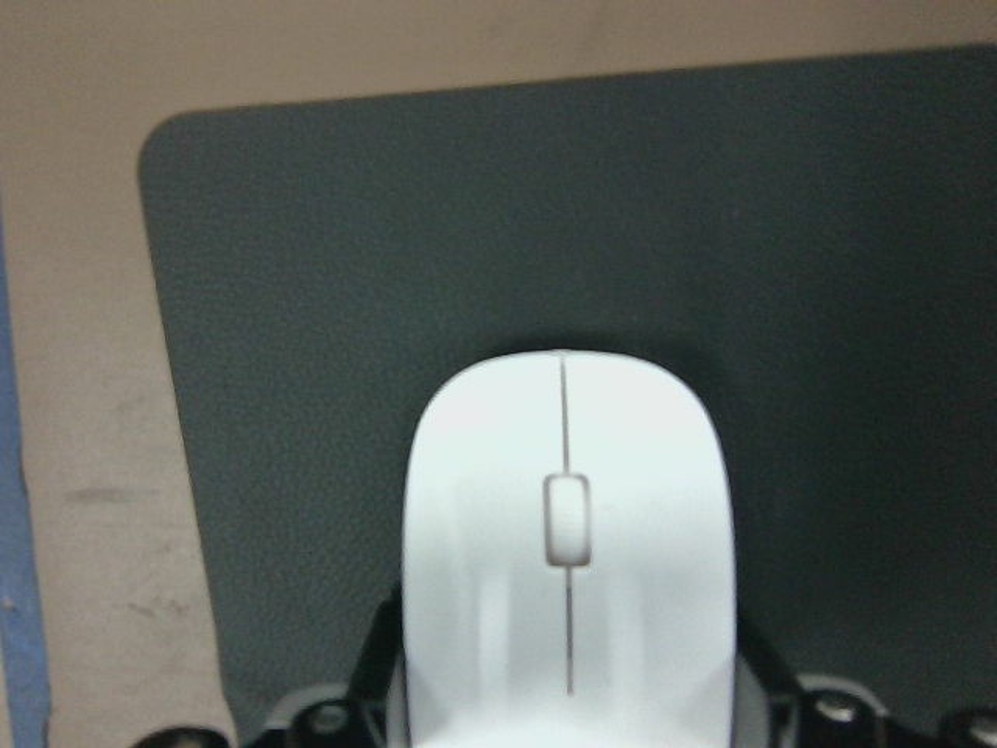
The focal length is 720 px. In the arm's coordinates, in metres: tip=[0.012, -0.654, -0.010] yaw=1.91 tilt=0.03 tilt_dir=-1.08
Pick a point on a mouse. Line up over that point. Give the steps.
Mouse: pixel (569, 608)
Where the gripper would land: (555, 634)
Offset right in the picture ≈ 0.002 m
Offset up in the picture ≈ 0.021 m
Picture right, in the arm's axes = (cos(yaw), sin(yaw)) = (cos(1.91), sin(1.91)) = (-0.333, 0.943)
Picture up, in the arm's axes = (-sin(yaw), cos(yaw)) = (-0.943, -0.333)
Move = offset right × picture right + offset up × picture up = 0.002 × (-0.333, 0.943) + 0.021 × (-0.943, -0.333) = (-0.020, -0.005) m
Target = tip + move = (0.012, -0.654) + (-0.020, -0.005) = (-0.008, -0.659) m
Length of the move = √((-0.020)² + (-0.005)²) = 0.021 m
Already lined up (within 0.02 m)? 0.021 ≥ 0.02, so no
